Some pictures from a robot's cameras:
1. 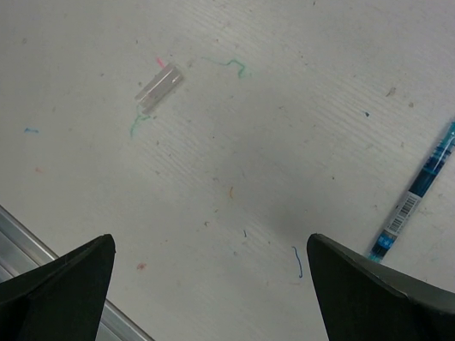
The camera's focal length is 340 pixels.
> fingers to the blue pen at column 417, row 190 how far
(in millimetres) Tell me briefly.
Looks like 149 mm.
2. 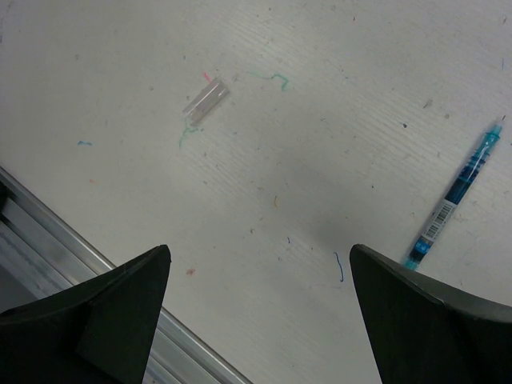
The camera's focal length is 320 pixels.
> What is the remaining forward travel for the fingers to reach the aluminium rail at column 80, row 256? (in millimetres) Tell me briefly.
72 mm more.
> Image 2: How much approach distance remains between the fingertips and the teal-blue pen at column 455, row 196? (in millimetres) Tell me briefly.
Something like 53 mm.
